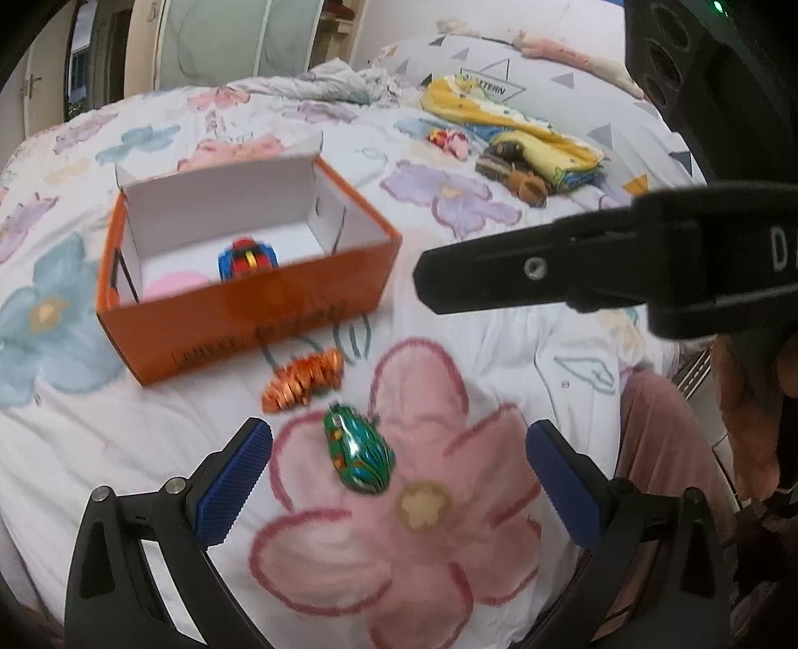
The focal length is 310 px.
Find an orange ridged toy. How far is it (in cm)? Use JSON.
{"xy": [304, 380], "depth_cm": 20.8}
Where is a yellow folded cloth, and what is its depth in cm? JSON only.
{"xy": [514, 125], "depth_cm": 68.3}
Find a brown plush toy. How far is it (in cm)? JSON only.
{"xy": [519, 175], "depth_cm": 59.6}
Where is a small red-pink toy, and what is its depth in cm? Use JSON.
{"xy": [449, 140], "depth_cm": 66.4}
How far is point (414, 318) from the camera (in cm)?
28.8
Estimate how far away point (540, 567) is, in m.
0.180
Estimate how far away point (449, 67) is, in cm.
95.0
